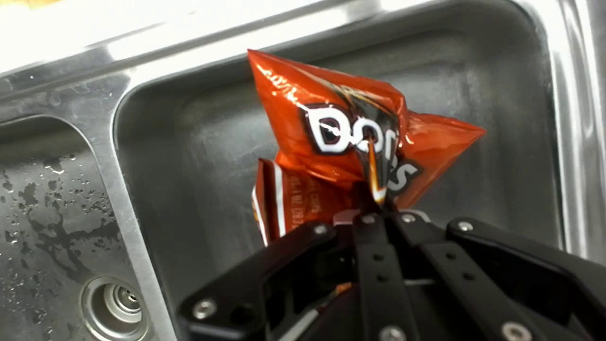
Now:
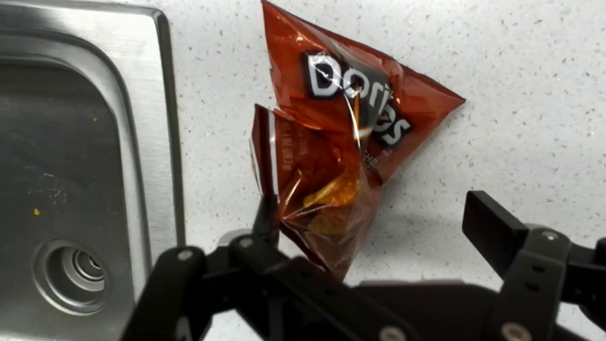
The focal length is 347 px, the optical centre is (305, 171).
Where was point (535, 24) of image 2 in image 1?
out of view
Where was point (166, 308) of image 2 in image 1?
on the gripper
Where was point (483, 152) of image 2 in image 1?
out of view
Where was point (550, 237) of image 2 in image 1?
on the gripper
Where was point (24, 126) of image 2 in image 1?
hidden
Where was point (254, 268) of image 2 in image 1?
on the gripper
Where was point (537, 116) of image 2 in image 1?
out of view
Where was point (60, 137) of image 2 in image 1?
hidden
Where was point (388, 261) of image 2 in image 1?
out of view
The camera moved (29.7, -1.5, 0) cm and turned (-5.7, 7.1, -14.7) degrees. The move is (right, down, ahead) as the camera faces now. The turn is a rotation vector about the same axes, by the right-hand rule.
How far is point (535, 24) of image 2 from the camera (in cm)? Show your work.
Same point in image 1: out of view, so can't triangulate
Depth by eye ~ 21.1 cm
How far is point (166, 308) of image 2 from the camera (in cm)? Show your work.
Same point in image 1: it moves with the camera, so can't triangulate
Depth by eye ~ 8.7 cm
